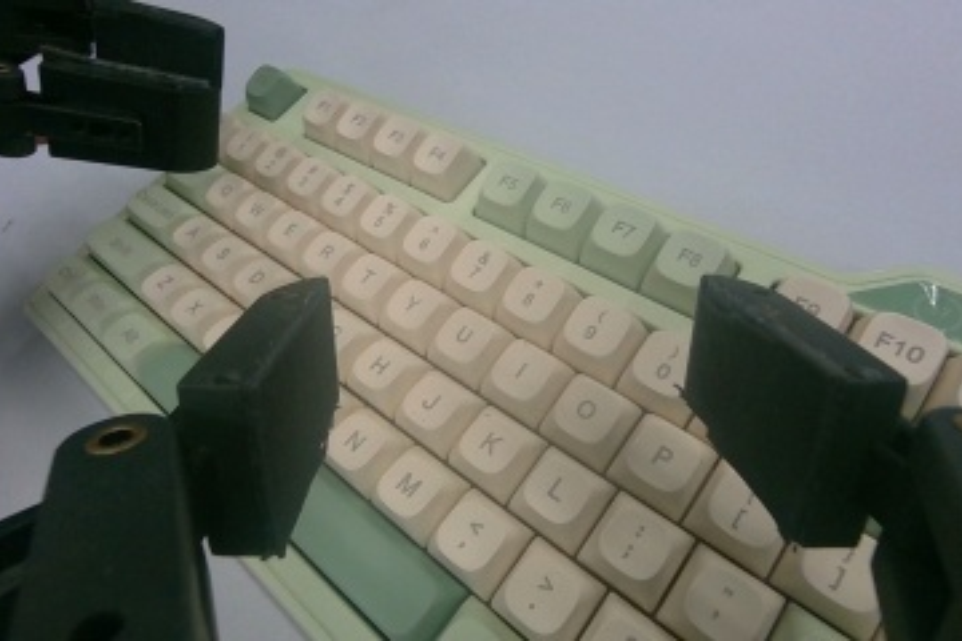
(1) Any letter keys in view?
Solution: Yes.
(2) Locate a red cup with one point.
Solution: I can't answer that: there isn't a red cup in the photo.
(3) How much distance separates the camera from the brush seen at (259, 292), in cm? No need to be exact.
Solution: No brush in view, so I can't say.
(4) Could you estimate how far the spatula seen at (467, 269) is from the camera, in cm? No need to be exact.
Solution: This image doesn't seem to have a spatula in it.
